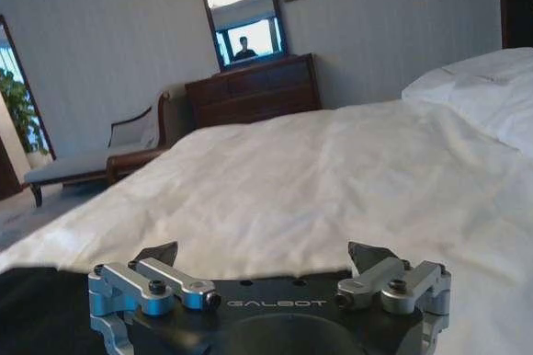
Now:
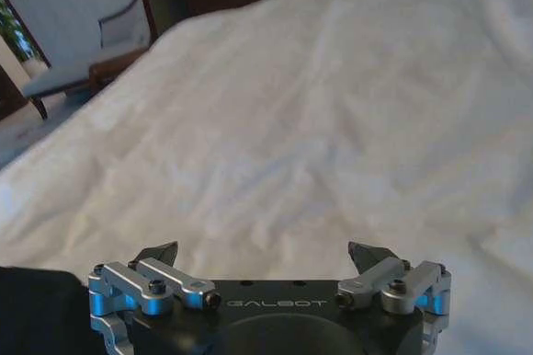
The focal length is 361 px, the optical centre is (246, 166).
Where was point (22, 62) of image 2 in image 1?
[27, 152]
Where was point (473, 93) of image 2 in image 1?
[439, 180]
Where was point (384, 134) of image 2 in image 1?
[379, 202]
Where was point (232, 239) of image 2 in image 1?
[272, 261]
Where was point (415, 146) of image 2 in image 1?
[402, 208]
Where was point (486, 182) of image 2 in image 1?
[449, 225]
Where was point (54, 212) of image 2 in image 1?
[115, 247]
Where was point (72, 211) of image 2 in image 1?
[130, 247]
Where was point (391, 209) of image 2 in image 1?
[387, 242]
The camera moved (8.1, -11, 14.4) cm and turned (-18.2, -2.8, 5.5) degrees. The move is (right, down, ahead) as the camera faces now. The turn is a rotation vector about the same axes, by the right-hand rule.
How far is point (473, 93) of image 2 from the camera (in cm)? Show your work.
Same point in image 1: (439, 180)
Lens distortion: small
With the camera's turn undone = (439, 180) rotated by (18.2, 2.8, -5.5) degrees = (467, 40)
Disparity in y = 40 - 93 = -53 px
Pixels from centre = 40 - 166 = -126 px
Depth = (focal length * move down - pixels from centre * move ahead) / disparity = (361 * (-11) - (-126) * 14.4) / (-53) = (-3971 - (-1814.4)) / (-53) = -2156.6 / (-53) = 40.7 cm
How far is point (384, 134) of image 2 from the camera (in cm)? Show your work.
Same point in image 1: (379, 202)
Lens distortion: small
With the camera's turn undone = (379, 202) rotated by (18.2, 2.8, -5.5) degrees = (400, 71)
Disparity in y = 71 - 134 = -63 px
Pixels from centre = 71 - 166 = -95 px
Depth = (focal length * move down - pixels from centre * move ahead) / disparity = (361 * (-11) - (-95) * 14.4) / (-63) = (-3971 - (-1368)) / (-63) = -2603 / (-63) = 41.3 cm
